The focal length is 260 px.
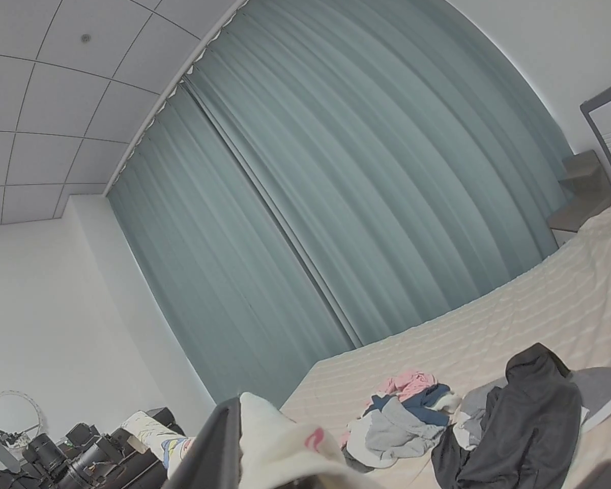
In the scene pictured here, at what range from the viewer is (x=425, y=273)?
5.040 feet

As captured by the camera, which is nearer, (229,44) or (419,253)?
(419,253)

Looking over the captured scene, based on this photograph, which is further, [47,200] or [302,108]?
[47,200]

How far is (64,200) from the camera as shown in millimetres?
2053

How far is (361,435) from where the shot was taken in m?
0.648

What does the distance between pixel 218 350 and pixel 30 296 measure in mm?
1892

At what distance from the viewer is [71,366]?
1.547 m

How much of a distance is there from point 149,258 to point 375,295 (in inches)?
81.93

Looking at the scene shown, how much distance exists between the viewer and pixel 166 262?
7.302ft

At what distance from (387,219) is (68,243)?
307.7 cm

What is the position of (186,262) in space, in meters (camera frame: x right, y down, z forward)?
(-1.024, 0.150, 2.129)

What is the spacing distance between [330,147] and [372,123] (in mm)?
290

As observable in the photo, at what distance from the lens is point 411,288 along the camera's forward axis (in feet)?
5.153

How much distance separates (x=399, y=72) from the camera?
4.665 feet

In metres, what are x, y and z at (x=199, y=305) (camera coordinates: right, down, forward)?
(-0.918, 0.533, 2.136)

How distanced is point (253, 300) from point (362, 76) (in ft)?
5.558

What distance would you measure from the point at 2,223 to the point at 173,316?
6.996 feet

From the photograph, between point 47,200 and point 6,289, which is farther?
point 47,200

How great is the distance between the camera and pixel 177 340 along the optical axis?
2289mm

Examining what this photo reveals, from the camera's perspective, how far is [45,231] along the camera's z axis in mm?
1928

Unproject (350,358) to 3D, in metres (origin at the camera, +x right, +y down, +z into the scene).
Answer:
(0.276, 0.641, 1.451)
